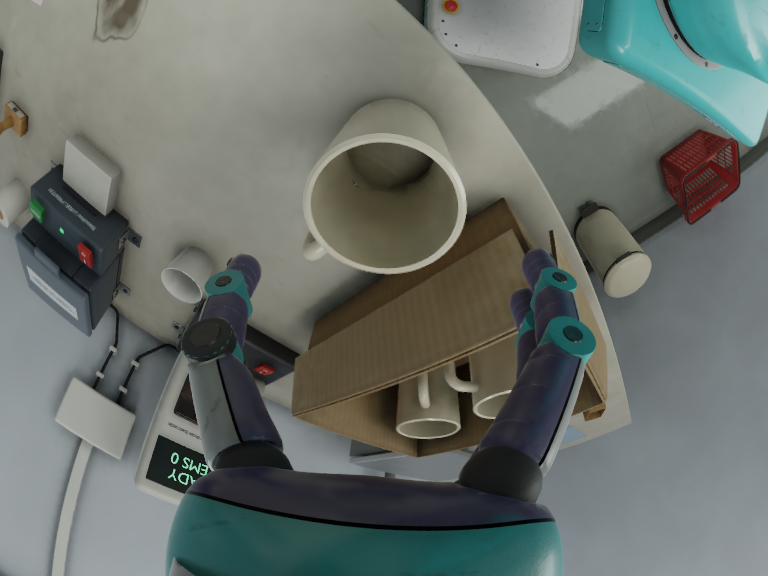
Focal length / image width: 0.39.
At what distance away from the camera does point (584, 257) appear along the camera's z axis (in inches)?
53.68

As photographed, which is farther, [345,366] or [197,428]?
[197,428]

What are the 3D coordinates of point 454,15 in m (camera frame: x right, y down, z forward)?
(0.181, -0.700, 0.541)

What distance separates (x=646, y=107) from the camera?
0.761m

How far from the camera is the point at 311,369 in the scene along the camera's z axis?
293 mm

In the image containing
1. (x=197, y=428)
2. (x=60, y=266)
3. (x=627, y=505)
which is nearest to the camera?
(x=60, y=266)

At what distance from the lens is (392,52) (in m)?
0.166

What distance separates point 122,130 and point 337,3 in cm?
23.9

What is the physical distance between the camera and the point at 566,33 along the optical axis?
1.687ft

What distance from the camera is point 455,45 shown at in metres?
0.604

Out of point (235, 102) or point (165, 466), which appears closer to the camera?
point (235, 102)

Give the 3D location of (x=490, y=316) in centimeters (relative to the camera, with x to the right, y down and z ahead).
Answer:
(6.5, 1.7, 17.7)

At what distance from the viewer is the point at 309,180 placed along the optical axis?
133mm

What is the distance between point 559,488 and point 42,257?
61.29 inches

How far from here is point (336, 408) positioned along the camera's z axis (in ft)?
1.101

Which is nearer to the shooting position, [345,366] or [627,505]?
[345,366]

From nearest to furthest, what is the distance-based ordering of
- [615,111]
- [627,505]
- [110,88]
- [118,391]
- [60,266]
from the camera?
[110,88] < [60,266] < [118,391] < [627,505] < [615,111]

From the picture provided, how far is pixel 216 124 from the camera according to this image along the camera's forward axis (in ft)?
0.667

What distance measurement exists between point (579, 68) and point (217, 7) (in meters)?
1.197

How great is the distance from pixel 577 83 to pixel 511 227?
3.632 feet

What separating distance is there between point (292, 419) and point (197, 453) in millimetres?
320

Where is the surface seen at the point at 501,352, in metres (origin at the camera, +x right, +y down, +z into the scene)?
(0.123, 0.067, 0.296)

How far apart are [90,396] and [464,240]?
57.6cm
